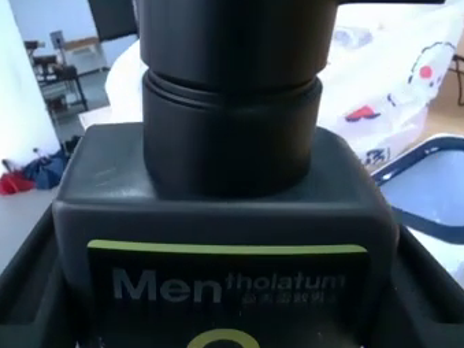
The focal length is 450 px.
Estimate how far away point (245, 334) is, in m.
0.088
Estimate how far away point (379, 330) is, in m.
0.089
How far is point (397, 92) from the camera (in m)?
0.378
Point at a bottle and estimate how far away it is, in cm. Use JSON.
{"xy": [227, 233], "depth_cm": 7.8}
